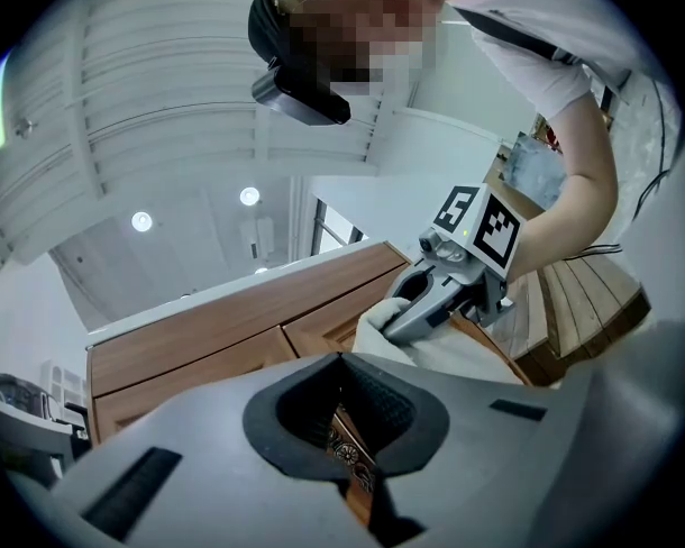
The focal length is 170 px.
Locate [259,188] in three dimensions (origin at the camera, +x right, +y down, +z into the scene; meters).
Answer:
(-2.499, -2.616, 4.509)

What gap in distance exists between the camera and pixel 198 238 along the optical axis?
427.5 cm

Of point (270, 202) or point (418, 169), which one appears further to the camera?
point (270, 202)

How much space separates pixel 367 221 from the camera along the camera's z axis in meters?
3.621

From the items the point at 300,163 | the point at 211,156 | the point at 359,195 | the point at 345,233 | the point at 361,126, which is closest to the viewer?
the point at 211,156

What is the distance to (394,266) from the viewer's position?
34.7cm

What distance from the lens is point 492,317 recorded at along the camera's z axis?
164 millimetres

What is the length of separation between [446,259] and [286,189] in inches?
234.65

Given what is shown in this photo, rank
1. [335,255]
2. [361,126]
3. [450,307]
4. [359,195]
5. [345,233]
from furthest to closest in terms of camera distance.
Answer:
[345,233], [359,195], [361,126], [335,255], [450,307]

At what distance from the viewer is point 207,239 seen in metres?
4.514

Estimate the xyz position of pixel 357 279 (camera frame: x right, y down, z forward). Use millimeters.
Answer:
(27, 9, 299)

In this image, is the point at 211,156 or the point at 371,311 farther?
the point at 211,156

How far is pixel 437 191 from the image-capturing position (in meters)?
2.268

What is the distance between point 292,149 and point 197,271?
5.555m

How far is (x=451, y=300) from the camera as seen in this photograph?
153 mm

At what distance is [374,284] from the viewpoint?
11.74 inches

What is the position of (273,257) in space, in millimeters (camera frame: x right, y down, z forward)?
(-2859, -673, 6698)

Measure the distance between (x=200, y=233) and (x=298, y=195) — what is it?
3307 millimetres

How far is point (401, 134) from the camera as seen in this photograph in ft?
7.472

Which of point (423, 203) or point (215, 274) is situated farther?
point (215, 274)

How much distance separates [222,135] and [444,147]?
114.84 inches

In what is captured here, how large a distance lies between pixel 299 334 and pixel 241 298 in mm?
100

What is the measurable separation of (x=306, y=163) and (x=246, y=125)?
92.2 centimetres
